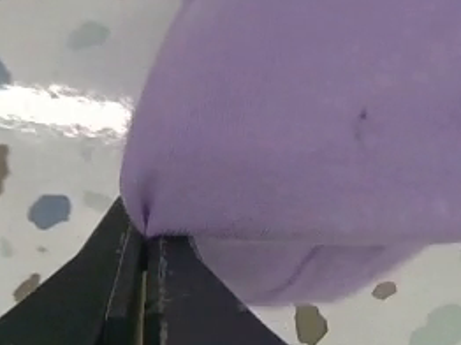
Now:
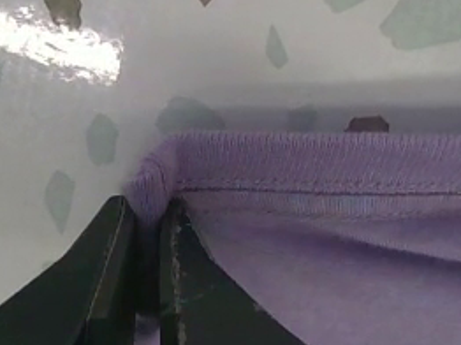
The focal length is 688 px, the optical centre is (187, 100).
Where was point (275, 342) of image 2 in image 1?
on the gripper
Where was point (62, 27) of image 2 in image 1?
out of view
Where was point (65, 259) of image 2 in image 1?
on the gripper
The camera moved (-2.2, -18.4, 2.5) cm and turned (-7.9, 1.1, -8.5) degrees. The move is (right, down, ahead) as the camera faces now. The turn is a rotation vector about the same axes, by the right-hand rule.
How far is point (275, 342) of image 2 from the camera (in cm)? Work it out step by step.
Same point in image 1: it moves with the camera, so can't triangulate
Depth ≈ 7.5 cm
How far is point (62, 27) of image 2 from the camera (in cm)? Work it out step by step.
Same point in image 1: out of view, so can't triangulate
Depth ≈ 13.9 cm
